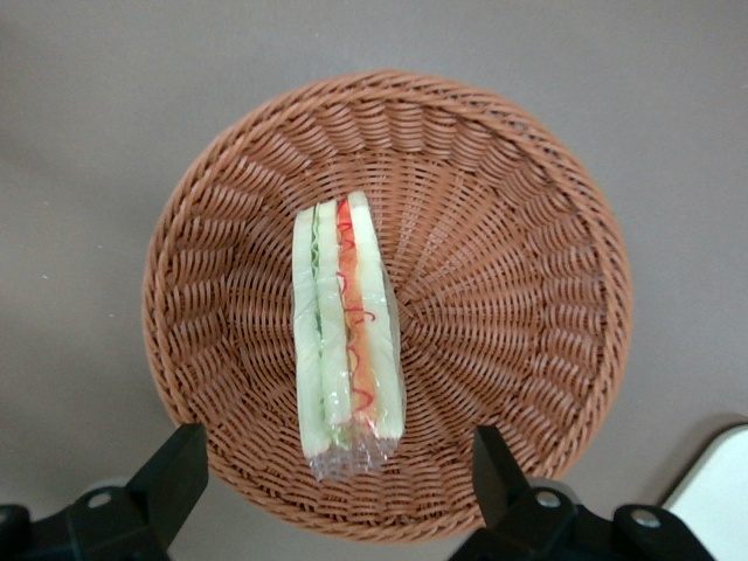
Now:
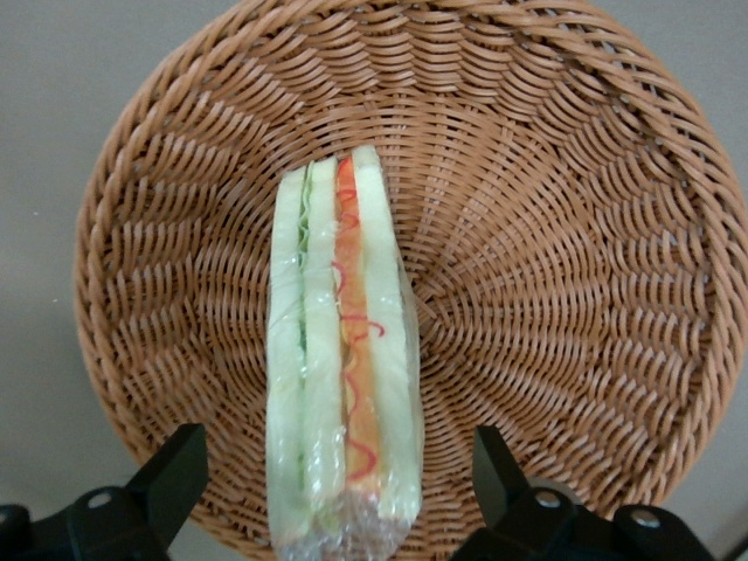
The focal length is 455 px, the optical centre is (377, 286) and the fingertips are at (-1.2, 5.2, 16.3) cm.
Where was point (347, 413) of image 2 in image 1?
[352, 371]
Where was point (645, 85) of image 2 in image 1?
[545, 149]
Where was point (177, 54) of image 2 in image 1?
[227, 132]
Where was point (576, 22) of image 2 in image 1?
[497, 110]
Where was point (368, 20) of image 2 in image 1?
[358, 108]
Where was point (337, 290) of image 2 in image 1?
[341, 291]
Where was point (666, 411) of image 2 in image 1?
[583, 378]
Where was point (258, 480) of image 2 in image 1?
[277, 453]
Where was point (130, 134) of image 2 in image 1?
[191, 187]
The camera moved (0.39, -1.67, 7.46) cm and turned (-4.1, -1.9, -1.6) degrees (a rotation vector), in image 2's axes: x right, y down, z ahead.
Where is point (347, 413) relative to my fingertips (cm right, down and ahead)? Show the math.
Match in image 1: (352, 371)
Lens distortion: small
With the camera's turn undone = (352, 371) rotated by (4.1, 1.9, 1.6) degrees = (365, 337)
Disparity in y = 337 − 413 = -76 px
Pixels from centre = 337 − 286 = 51 px
Depth = (focal length × move down − pixels from centre × move ahead) / disparity = (455 × (-1.67) − 51 × 7.46) / (-76) = (-759.85 − 380.46) / (-76) = -1140.31 / (-76) = 15.0 cm
Right of the camera = (x − centre x) × depth / focal length = (347 − 377) × 15.0 / 455 = -1.0 cm
Down from the camera = (y − centre y) × depth / focal length = (413 − 286) × 15.0 / 455 = 4.2 cm
From the fingertips = (right, down, depth) − fingertips = (-1.0, 4.2, 15.0) − (-1.2, 5.2, 16.3) = (0.2, -1.0, -1.3) cm
If I closed now, would that point be between the fingertips? maybe
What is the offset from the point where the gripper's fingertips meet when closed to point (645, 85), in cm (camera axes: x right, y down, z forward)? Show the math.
Match in image 1: (545, 149)
Lens distortion: small
With the camera's turn undone = (545, 149) rotated by (4.1, 1.9, 1.6) degrees = (571, 116)
Disparity in x = 571 − 645 = -74 px
Pixels from centre = 571 − 377 = 194 px
Depth = (focal length × move right − pixels from centre × move ahead) / disparity = (455 × 0.39 − 194 × 7.46) / (-74) = (177.45 − 1447.24) / (-74) = -1269.79 / (-74) = 17.2 cm
Right of the camera ≈ 10.3 cm
Down from the camera ≈ -7.7 cm
From the fingertips = (right, down, depth) − fingertips = (10.3, -7.7, 17.2) − (-1.2, 5.2, 16.3) = (11.5, -12.9, 0.9) cm
If I closed now, would that point be between the fingertips? no
